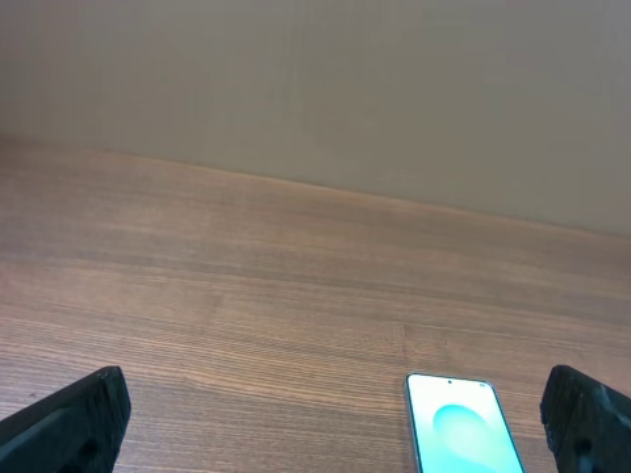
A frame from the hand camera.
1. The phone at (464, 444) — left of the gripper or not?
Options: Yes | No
No
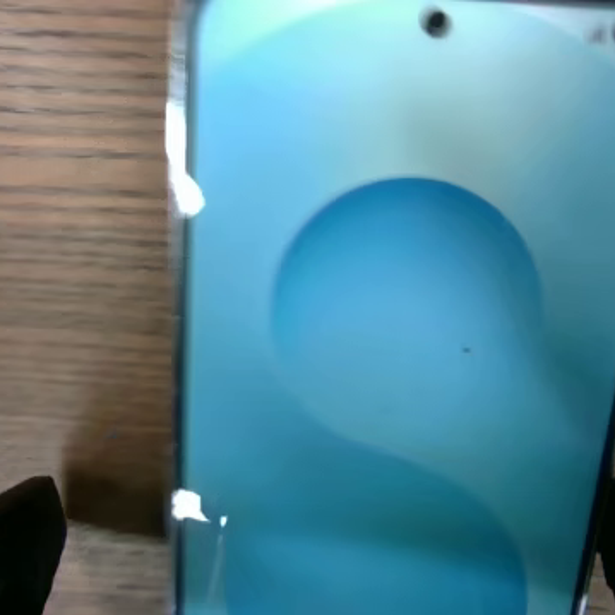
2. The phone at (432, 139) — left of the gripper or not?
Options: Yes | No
No
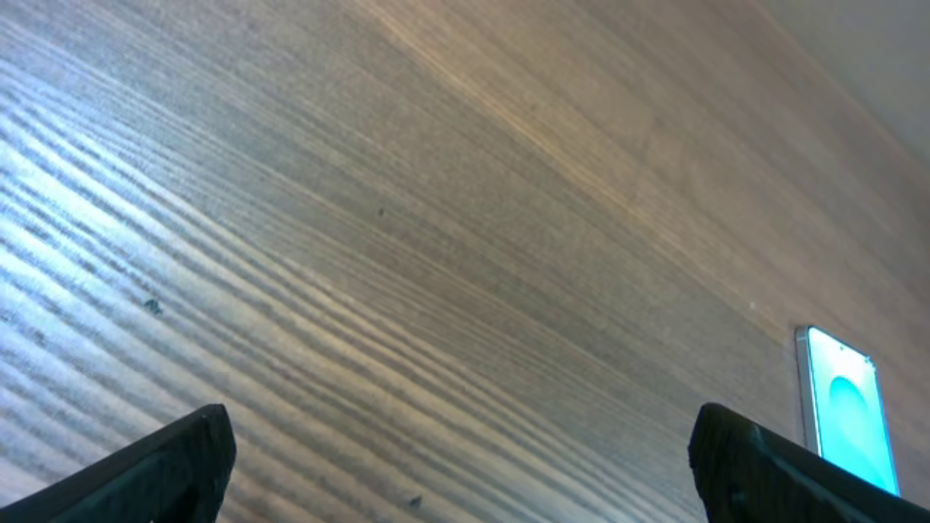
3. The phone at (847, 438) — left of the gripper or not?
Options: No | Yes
No
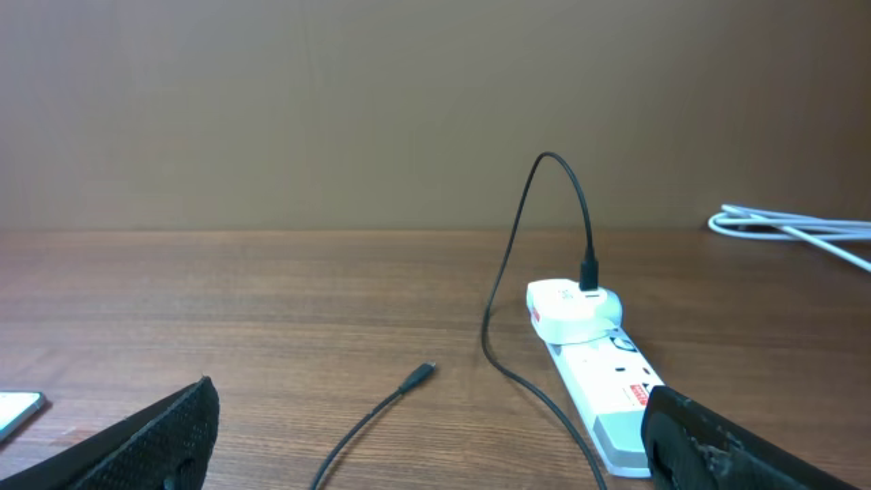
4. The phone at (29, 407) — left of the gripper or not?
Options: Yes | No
Yes
